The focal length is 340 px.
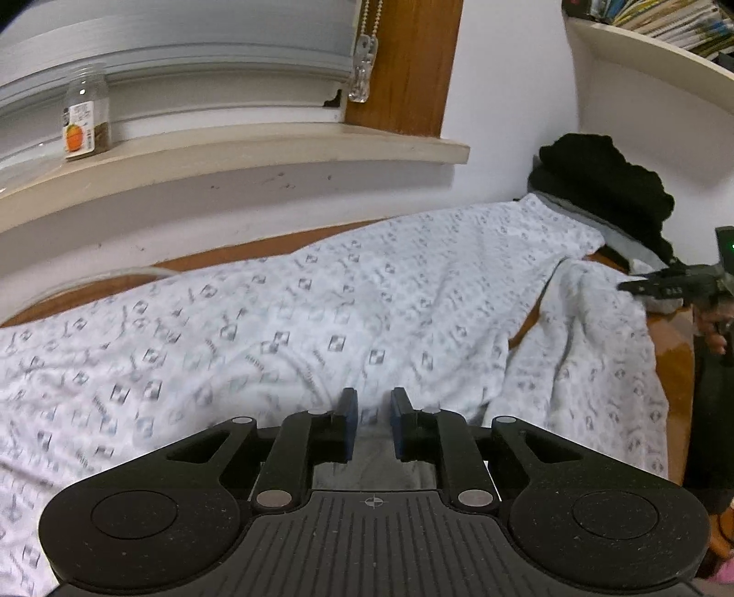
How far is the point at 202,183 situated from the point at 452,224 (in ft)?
0.986

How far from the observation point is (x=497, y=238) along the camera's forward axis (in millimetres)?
427

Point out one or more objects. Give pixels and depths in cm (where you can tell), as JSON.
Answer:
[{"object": "small glass jar", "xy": [86, 120]}, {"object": "white patterned garment", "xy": [348, 317], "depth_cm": 22.2}, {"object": "pale sill", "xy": [258, 151], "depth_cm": 24.6}, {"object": "bead pull cord", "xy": [364, 50]}]

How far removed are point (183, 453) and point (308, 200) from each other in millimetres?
317

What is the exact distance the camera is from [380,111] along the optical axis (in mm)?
371

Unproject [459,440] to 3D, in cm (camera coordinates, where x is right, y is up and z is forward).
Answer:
(2.2, -3.6, 8.3)

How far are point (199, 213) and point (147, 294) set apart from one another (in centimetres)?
10.3

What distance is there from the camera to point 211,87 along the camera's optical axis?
27.9 centimetres

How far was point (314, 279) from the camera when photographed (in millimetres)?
253

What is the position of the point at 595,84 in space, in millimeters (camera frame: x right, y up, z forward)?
(569, 571, 606)

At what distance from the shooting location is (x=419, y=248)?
1.134 ft

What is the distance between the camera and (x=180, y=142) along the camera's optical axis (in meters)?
0.218

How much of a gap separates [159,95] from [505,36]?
0.492 m

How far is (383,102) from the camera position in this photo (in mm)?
363

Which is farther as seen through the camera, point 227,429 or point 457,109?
point 457,109

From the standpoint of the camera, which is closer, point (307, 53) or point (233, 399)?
point (233, 399)

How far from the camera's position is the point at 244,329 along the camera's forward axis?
0.193 metres

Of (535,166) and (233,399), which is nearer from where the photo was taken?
(233,399)
